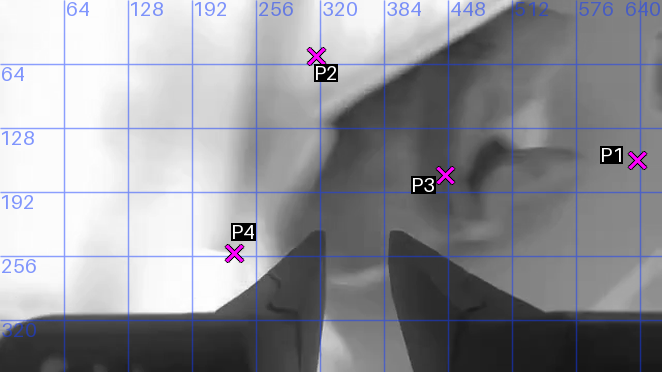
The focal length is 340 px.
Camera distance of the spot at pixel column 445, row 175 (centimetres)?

20.7 centimetres

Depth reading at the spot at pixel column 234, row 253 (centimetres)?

23.2 centimetres

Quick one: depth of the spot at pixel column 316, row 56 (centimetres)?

21.1 centimetres

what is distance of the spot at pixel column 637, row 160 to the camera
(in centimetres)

24.0 centimetres

